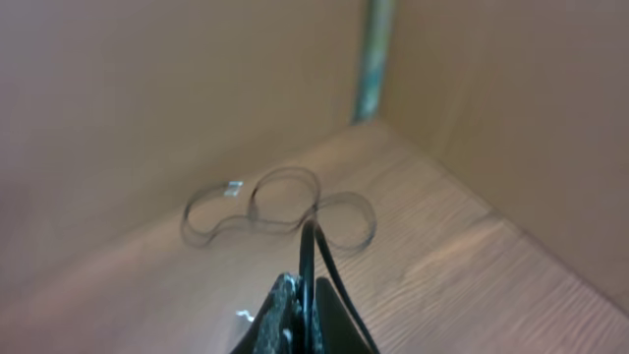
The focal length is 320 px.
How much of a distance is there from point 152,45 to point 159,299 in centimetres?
42.3

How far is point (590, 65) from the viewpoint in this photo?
412 millimetres

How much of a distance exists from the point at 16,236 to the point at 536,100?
0.854 meters

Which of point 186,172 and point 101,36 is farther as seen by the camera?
point 186,172

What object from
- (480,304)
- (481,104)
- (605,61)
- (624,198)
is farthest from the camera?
(481,104)

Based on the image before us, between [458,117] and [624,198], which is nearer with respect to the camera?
[624,198]

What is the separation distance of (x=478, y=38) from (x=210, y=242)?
606 mm

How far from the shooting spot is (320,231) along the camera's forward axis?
2.080ft

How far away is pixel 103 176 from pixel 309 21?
449 mm

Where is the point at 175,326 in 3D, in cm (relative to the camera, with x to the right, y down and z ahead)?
(-22.9, 25.5, 53.3)

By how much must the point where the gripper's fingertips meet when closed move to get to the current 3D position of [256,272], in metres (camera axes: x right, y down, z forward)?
(-0.103, 0.145, 0.493)

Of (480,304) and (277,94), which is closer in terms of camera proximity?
(480,304)

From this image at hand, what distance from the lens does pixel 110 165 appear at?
53.1 centimetres

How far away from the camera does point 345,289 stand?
559mm

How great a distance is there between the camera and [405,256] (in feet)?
1.955

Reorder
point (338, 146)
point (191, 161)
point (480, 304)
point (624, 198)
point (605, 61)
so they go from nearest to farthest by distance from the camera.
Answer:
1. point (605, 61)
2. point (624, 198)
3. point (480, 304)
4. point (191, 161)
5. point (338, 146)

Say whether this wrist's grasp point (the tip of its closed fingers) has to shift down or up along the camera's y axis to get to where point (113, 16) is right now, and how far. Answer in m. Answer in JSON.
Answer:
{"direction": "up", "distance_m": 0.239}

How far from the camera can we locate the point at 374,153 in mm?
766

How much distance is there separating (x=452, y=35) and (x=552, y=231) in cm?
39.4

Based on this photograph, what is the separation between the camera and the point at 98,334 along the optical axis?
0.529m

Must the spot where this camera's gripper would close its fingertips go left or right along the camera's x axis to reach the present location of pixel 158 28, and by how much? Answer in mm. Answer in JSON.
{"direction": "left", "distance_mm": 214}

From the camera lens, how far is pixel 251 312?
54.2 centimetres

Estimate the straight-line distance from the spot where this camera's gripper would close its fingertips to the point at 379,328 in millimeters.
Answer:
485

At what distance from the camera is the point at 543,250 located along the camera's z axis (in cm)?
59.0

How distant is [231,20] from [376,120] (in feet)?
1.542

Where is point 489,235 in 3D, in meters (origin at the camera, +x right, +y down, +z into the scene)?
(0.346, 0.117, 0.616)

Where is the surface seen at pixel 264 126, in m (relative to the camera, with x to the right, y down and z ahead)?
(-0.099, -0.104, 0.674)
